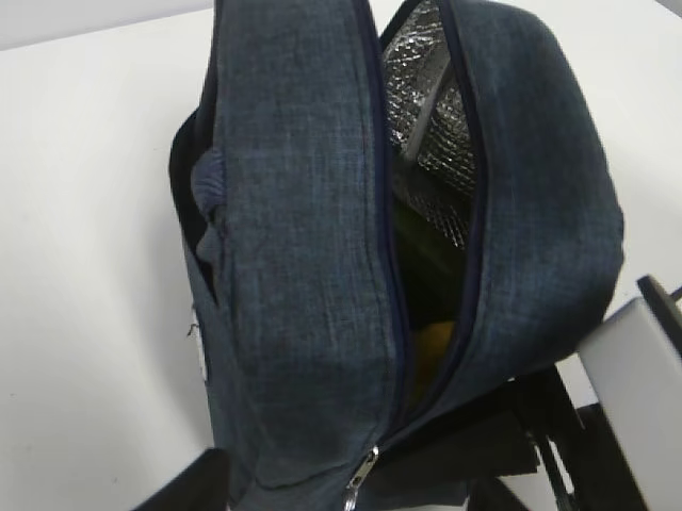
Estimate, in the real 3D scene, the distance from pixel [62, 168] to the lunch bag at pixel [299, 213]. about 298 mm
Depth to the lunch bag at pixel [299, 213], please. about 132 mm
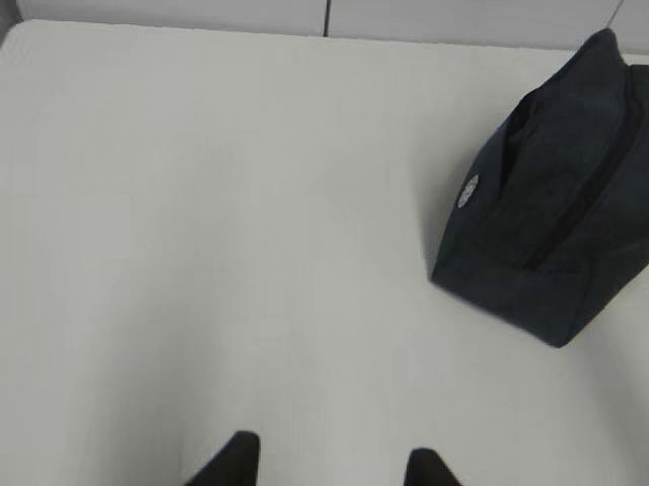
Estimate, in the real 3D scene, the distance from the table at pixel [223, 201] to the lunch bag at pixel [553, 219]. about 284 mm
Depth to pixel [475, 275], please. about 400 mm
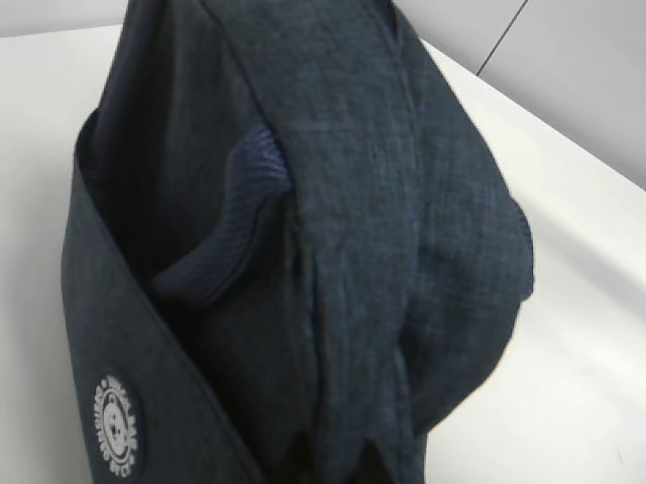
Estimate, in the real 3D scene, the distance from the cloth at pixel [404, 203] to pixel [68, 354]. about 206 mm
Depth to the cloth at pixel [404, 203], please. about 108 mm
